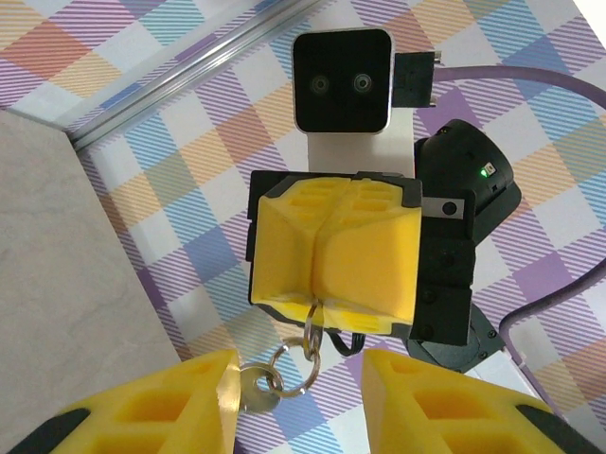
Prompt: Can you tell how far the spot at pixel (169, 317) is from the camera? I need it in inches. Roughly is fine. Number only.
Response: 30

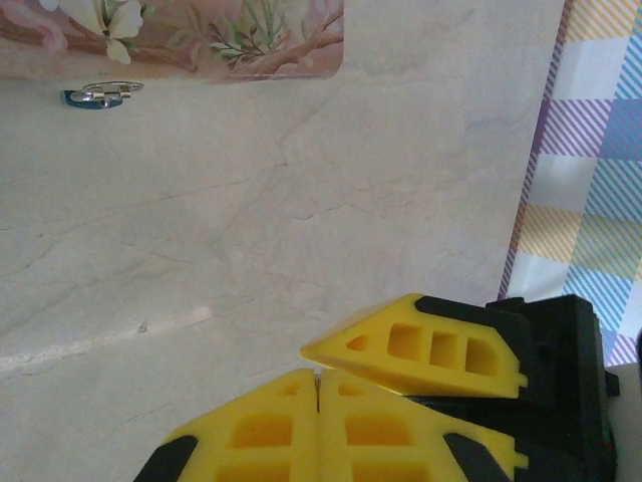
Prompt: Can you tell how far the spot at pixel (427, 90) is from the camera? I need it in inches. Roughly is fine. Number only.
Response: 16

